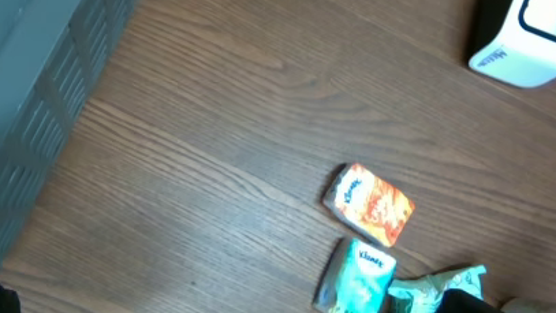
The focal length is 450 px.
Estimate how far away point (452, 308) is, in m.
0.090
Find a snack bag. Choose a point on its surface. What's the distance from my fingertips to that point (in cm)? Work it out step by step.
Where the fingertips would meet: pixel (219, 307), depth ≈ 9.5 cm
Snack bag: pixel (372, 205), depth ≈ 42.2 cm
Forward = object depth - fingertip depth = 42.2 - 9.5 = 32.7 cm
Right of the fingertips ≈ 14.2 cm
Down from the fingertips ≈ 1.9 cm
Distance = √(forward² + right² + down²) = √(32.7² + 14.2² + 1.9²) = 35.7 cm
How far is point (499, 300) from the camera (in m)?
0.458
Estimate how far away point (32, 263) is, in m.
0.394
